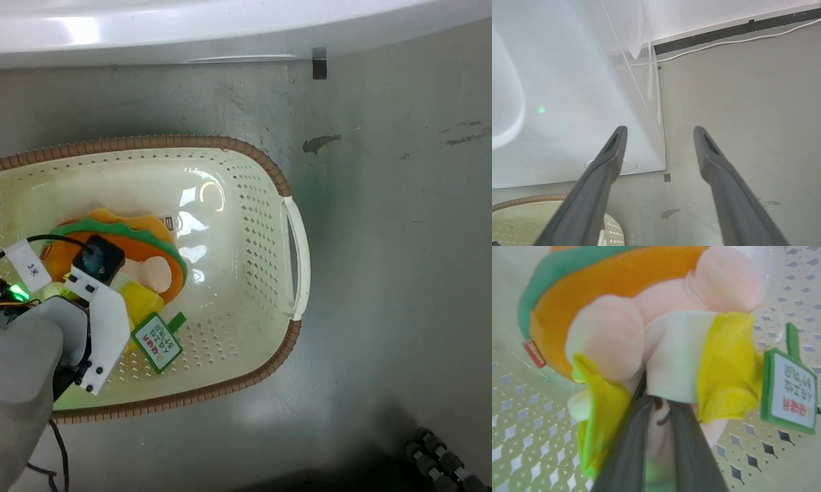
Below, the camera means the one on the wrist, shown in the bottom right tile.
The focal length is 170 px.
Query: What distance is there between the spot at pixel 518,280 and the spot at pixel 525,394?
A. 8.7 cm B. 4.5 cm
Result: A
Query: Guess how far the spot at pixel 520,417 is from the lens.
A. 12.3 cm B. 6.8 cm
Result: A
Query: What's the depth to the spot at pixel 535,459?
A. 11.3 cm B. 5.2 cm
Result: A
